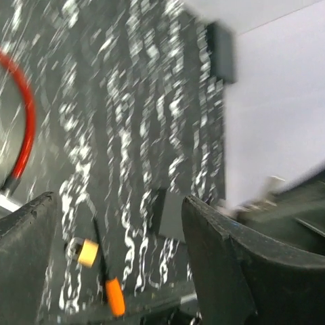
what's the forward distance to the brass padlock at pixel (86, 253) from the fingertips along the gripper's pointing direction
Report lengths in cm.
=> 12.3 centimetres
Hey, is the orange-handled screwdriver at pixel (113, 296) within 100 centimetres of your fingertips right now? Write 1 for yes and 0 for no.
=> 1
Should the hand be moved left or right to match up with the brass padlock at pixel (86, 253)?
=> left
